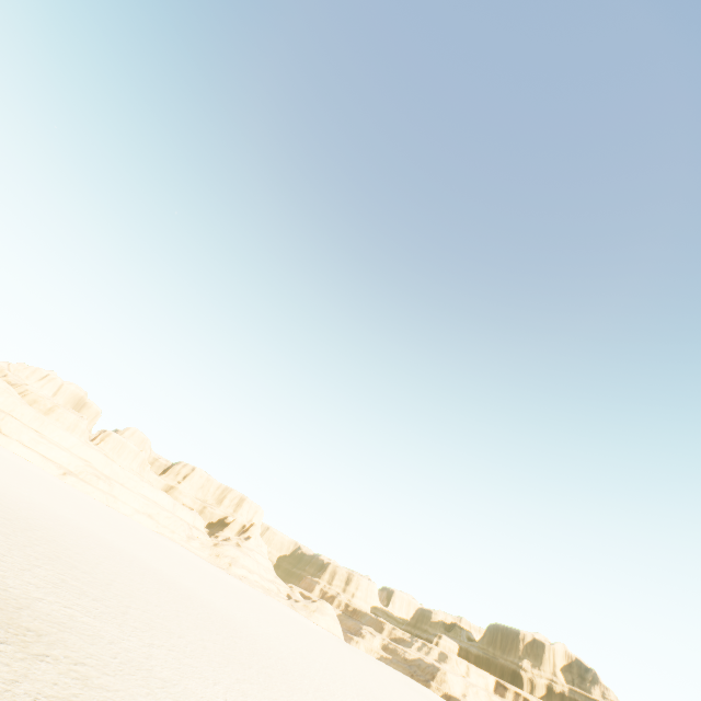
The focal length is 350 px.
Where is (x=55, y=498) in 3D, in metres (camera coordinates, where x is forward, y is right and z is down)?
(36.34, -30.61, 15.39)

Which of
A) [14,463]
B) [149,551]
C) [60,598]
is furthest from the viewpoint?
[14,463]

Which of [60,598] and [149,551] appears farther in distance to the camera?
[149,551]

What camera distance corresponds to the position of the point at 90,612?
11.0 meters

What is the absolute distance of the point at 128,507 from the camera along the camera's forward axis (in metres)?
78.9

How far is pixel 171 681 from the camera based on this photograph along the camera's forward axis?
31.1 feet

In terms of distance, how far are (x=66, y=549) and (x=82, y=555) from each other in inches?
39.2

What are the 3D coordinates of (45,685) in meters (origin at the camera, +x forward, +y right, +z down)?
(6.39, -5.56, 6.10)

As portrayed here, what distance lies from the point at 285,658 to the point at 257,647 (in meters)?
2.78

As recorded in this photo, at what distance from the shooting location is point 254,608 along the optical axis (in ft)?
139

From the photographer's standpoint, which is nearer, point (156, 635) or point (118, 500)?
point (156, 635)

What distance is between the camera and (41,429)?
7506cm

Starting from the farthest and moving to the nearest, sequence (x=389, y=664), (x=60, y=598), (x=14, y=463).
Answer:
1. (x=389, y=664)
2. (x=14, y=463)
3. (x=60, y=598)

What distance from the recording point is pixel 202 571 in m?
52.6

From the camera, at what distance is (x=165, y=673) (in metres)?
9.84

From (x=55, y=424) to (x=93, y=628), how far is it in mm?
89790

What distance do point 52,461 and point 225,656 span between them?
3136 inches

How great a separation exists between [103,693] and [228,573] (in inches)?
3315

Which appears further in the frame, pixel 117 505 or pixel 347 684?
pixel 117 505

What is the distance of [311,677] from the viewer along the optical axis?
20906mm

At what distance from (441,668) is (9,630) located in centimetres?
8961

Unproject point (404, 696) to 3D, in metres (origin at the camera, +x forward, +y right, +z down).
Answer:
(41.47, 6.41, 40.89)

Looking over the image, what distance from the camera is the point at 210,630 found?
59.3 ft
